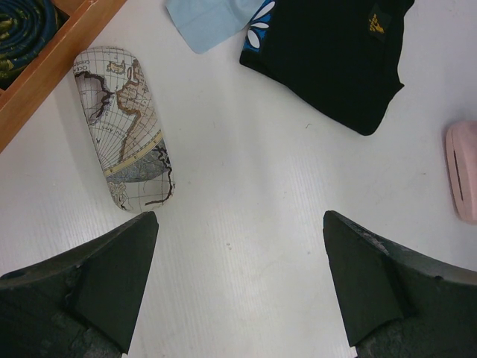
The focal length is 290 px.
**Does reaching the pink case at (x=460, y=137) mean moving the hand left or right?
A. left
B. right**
B

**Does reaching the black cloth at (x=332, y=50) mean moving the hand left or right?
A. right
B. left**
A

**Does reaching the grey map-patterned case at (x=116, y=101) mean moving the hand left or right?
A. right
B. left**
B

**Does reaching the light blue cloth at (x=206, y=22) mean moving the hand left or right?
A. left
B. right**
A

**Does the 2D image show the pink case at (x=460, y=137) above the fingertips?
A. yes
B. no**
A

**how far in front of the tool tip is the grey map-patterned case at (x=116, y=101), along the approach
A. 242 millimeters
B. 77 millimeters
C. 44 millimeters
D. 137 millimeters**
D

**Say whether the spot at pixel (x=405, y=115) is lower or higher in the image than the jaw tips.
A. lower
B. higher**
B

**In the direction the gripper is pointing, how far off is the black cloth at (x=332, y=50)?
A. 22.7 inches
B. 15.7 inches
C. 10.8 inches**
C

